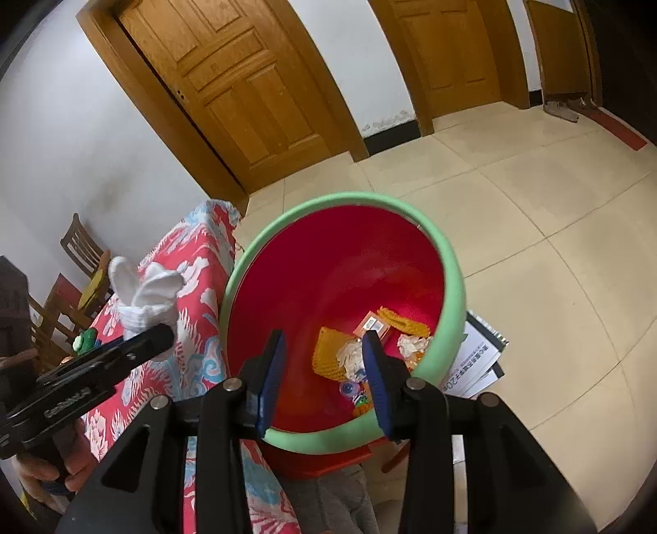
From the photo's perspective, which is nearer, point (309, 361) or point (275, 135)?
point (309, 361)

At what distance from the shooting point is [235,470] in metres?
0.047

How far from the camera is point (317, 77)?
0.999 metres

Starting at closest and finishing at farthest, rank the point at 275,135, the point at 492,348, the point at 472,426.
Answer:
the point at 472,426
the point at 492,348
the point at 275,135

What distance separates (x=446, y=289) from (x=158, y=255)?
45.9 centimetres

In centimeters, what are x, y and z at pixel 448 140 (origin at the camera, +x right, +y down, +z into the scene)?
(68.8, -73.3, 115.9)

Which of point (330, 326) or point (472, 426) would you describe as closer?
point (472, 426)

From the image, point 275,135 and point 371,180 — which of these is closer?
point 371,180

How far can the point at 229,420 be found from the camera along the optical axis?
62 millimetres

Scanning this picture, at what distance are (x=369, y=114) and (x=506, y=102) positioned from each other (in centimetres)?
116.7

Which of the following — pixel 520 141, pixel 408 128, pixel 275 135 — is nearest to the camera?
pixel 520 141

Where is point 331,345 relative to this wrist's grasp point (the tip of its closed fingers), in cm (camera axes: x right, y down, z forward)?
(0.8, 8.2, 26.2)

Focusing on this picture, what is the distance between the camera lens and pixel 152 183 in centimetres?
127.5

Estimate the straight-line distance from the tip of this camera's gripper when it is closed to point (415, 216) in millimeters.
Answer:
133

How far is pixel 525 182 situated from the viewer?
0.772 metres

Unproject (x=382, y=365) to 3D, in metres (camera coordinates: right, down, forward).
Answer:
(0.023, 0.037, 0.094)

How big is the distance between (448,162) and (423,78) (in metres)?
0.691

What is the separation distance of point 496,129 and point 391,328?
145.2 cm

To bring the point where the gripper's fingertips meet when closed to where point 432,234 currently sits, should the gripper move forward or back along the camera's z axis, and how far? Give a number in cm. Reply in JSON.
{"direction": "forward", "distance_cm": 5.2}

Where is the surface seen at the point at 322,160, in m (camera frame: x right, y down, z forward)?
(-0.020, -0.746, 1.587)

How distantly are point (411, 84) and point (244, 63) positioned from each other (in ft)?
3.151

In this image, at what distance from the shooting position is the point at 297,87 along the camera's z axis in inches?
47.10

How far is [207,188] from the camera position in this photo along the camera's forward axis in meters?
1.375

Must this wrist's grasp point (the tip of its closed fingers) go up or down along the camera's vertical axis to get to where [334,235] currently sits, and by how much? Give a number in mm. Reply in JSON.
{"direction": "up", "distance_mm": 79}

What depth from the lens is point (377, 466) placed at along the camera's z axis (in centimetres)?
48.6

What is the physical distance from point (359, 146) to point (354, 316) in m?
1.214

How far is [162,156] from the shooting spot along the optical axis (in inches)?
45.83
